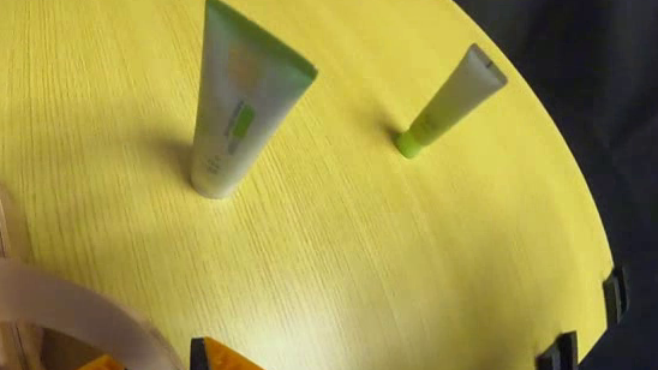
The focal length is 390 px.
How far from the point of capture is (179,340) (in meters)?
0.20

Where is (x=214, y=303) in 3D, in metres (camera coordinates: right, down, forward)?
(-0.064, 0.081, 0.213)

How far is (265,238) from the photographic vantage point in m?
0.24

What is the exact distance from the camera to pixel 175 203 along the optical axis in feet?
0.75

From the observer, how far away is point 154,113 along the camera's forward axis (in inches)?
9.76

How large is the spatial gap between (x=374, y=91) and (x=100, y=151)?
0.24 meters

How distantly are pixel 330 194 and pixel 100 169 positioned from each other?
0.16 meters

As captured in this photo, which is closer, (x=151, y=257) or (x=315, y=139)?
(x=151, y=257)

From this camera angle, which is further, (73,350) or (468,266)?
(468,266)

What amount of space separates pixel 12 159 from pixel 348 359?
0.28 meters

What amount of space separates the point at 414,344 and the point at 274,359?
0.11 metres

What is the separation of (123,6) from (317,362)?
0.36 metres

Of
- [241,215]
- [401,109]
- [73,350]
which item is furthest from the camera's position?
[401,109]

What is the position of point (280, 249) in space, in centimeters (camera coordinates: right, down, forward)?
(-3.0, 4.7, 24.5)

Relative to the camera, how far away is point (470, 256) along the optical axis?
0.31m

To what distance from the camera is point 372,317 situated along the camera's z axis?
10.00 inches

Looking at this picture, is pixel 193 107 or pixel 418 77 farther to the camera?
pixel 418 77

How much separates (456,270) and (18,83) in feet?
1.27

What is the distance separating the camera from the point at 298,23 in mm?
341

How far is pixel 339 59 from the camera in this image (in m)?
0.34

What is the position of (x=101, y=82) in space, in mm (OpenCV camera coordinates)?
(-164, -90, 240)

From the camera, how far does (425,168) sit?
328mm

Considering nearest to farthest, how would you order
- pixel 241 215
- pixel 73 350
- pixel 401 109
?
pixel 73 350, pixel 241 215, pixel 401 109
